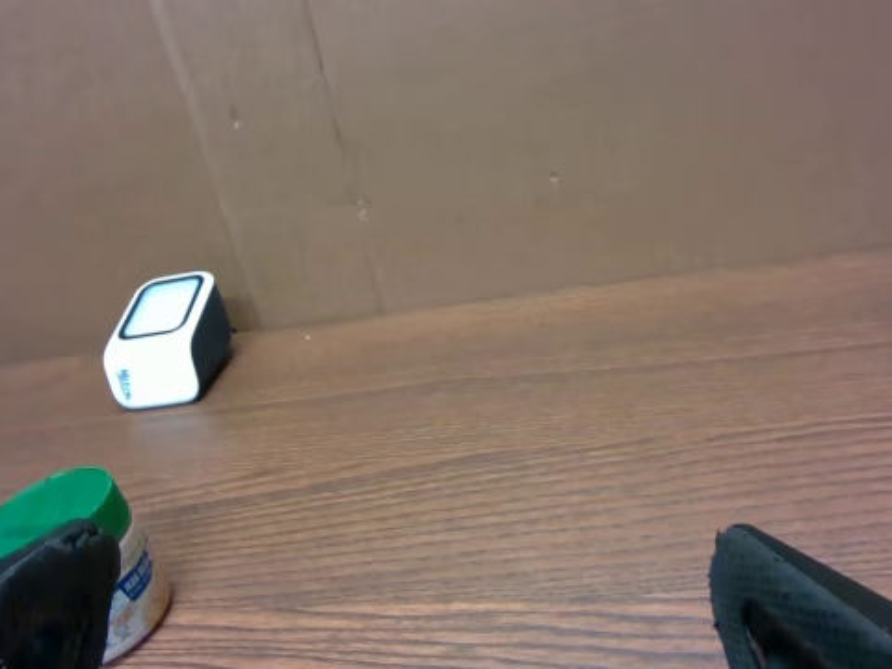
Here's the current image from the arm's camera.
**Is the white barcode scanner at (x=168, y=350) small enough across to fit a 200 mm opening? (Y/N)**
Y

